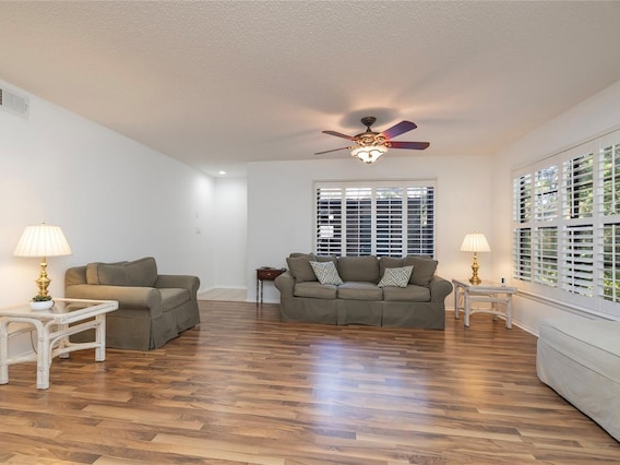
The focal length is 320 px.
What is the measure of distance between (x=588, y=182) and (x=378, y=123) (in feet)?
7.42

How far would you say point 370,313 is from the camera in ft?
14.7

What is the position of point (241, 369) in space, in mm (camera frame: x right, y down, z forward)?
(-634, 1274, 2923)

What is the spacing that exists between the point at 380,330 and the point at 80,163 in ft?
14.2

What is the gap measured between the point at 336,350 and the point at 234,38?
120 inches

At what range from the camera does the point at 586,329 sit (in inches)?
96.2

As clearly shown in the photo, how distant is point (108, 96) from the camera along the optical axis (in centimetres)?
319

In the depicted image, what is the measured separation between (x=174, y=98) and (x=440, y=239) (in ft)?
15.0

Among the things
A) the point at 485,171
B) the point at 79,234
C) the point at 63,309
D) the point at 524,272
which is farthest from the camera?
the point at 485,171

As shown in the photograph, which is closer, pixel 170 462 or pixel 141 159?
pixel 170 462

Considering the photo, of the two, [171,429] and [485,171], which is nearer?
[171,429]

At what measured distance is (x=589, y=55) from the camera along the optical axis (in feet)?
8.08

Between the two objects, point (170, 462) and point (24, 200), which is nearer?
point (170, 462)

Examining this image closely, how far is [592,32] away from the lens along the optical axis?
7.16 ft

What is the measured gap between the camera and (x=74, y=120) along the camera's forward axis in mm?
3679

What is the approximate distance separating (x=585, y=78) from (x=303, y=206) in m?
4.09

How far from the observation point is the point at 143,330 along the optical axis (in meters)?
3.36

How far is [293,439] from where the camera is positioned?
6.30 feet

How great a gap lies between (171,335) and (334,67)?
11.0 ft

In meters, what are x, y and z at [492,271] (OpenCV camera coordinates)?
(3.06, 0.65, 5.31)

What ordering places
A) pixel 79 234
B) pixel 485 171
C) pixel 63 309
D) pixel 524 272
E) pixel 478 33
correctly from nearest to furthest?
pixel 478 33 < pixel 63 309 < pixel 79 234 < pixel 524 272 < pixel 485 171

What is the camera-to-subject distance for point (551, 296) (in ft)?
12.6

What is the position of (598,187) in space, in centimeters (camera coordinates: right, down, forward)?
(285, -45, 314)
